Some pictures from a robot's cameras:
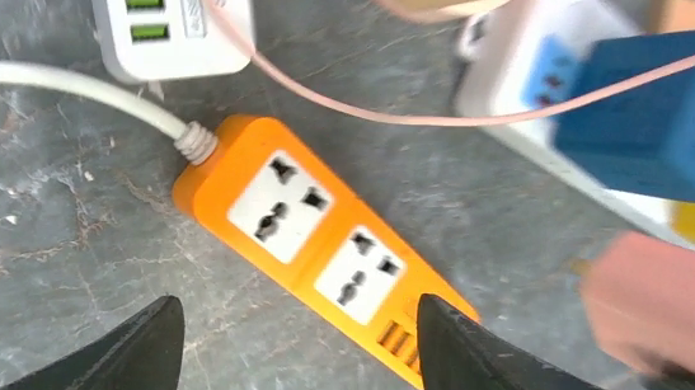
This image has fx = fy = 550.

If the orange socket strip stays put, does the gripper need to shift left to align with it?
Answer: yes
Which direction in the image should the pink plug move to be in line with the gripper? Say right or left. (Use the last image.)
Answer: left
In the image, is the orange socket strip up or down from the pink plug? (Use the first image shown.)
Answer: up
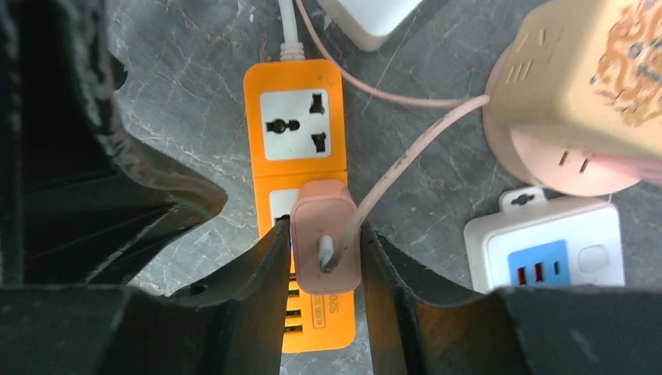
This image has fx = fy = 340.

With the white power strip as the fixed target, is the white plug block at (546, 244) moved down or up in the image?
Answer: up
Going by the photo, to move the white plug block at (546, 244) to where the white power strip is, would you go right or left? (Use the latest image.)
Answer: left
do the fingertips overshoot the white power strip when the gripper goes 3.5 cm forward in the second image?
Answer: no
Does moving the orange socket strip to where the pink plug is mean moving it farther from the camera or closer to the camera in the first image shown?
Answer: closer
